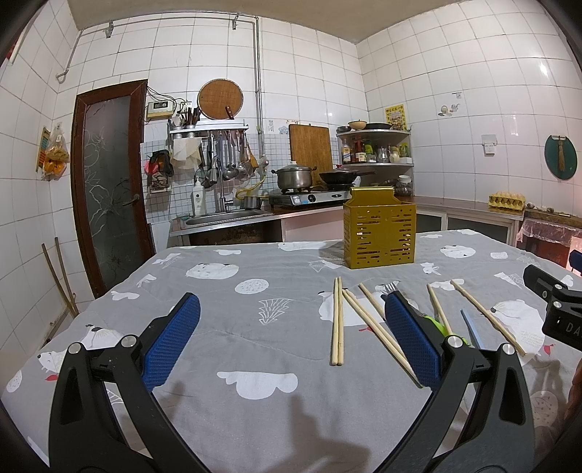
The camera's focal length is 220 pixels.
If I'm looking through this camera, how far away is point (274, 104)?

170.3 centimetres

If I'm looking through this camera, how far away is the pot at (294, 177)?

147.5 centimetres

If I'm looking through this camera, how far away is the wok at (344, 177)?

163.8 centimetres

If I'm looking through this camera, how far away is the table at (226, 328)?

27.1 centimetres

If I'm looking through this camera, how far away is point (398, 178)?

205.4 centimetres

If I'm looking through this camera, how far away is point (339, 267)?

45.4 centimetres

